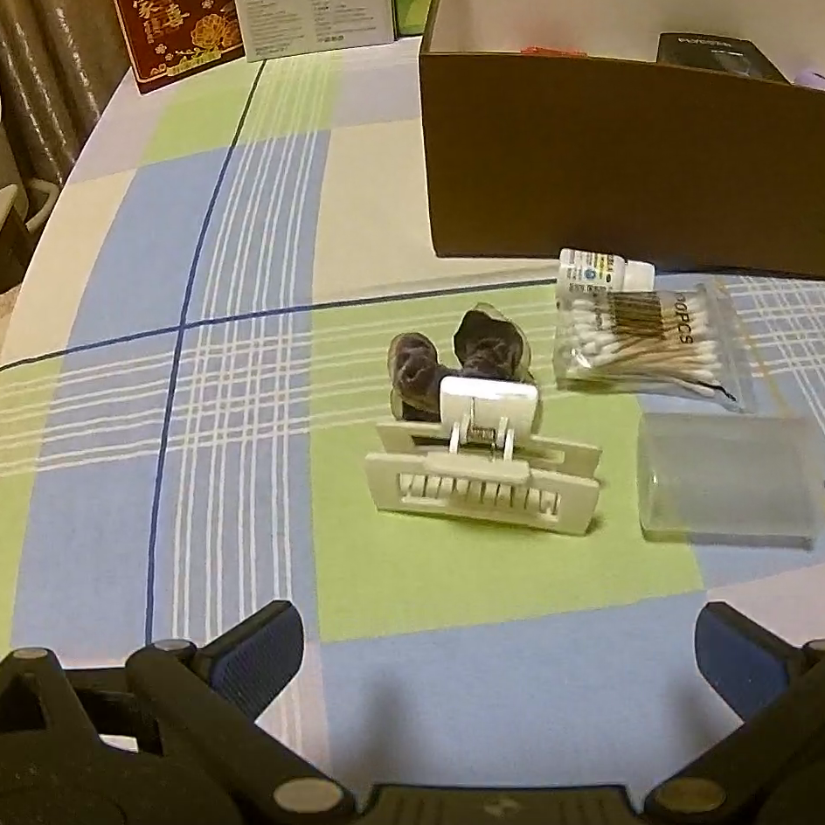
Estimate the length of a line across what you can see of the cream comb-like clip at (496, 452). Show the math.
Actual size: about 8.5 cm
Endpoints: (379, 437), (597, 465)
Size in the image = sqrt((597 - 379)^2 + (465 - 437)^2) = 220 px
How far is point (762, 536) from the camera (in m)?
0.26
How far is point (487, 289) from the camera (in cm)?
32.7
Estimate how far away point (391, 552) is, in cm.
25.3
